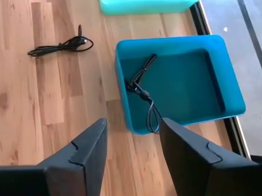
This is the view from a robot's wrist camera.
From the tips of the fingers, how far forward along the approach axis is the blue bin seen at (230,75) in cm?
Answer: ~30.8 centimetres
Please say whether the blue bin seen at (230,75) lies to the right of the robot's hand.
Answer: Yes
